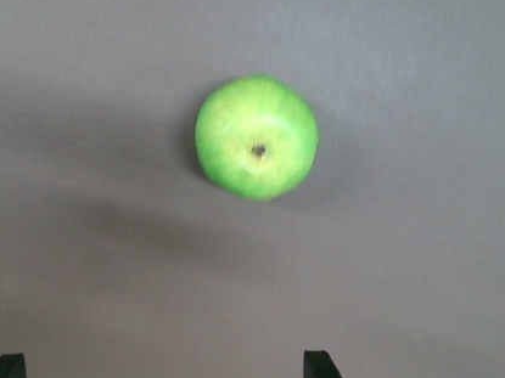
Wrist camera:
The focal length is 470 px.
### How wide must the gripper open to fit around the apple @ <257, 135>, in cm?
7.5

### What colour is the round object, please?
Bright green

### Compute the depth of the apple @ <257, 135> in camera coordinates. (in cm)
26.8

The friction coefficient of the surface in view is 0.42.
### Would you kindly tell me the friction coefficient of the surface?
The friction coefficient of the surface is 0.42.

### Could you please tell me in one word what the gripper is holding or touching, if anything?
Nothing

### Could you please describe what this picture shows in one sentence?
A single green apple rests on a plain grey surface, with two dark gripper tips just visible at the bottom edge.

